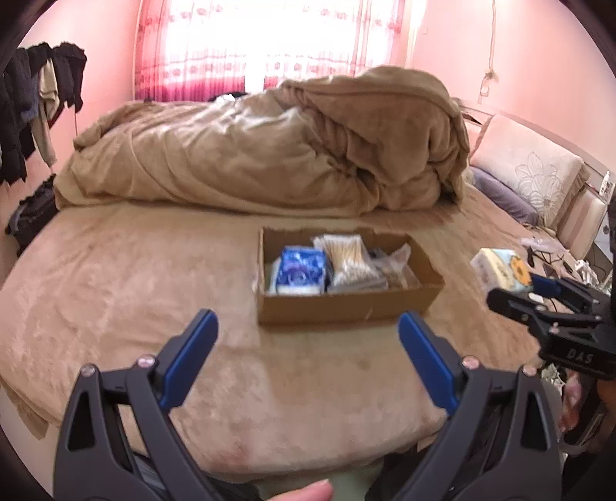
Input: Looking through the camera, which side of the pack does the blue packet @ (x=300, y=266) not sit on, left or right?
Output: right
Input: Would a block dropped immediately to the image-left of the pack crowd the space between the pack and the blue packet @ (x=300, y=266)?
Output: yes
